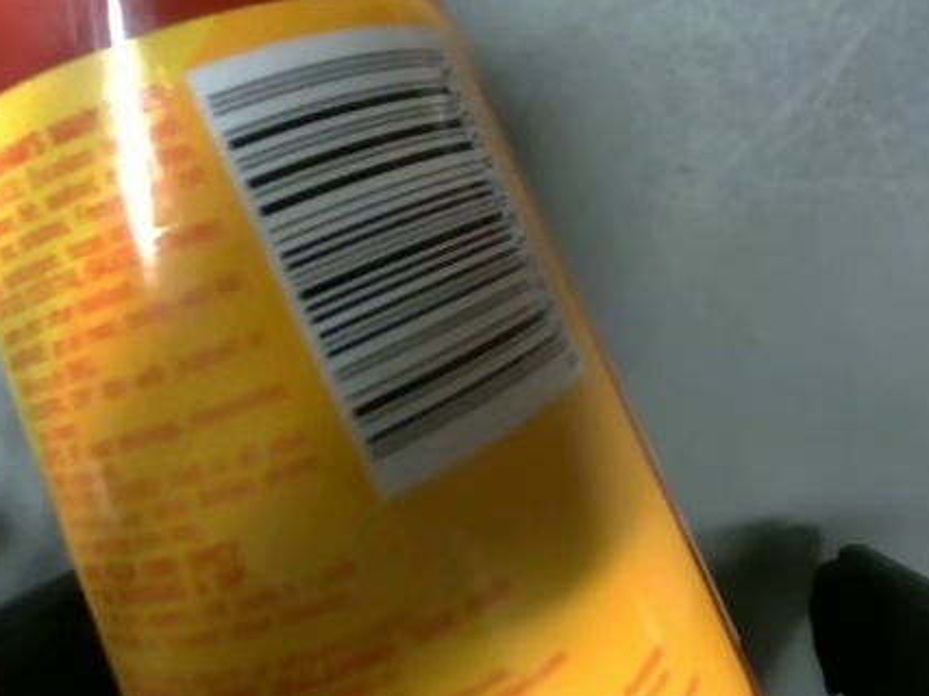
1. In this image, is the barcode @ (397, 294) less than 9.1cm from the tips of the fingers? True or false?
True
